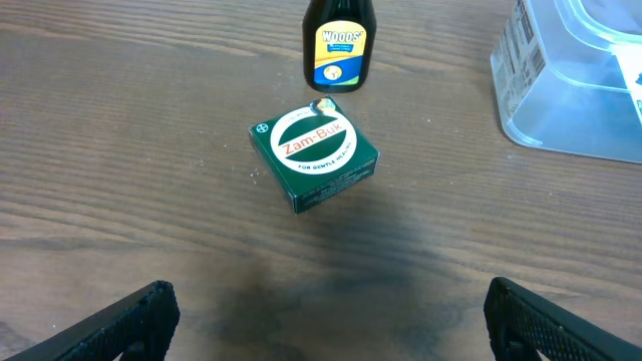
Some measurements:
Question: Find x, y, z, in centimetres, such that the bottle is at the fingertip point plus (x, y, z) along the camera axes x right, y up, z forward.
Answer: 1.2, 14.1, 12.4

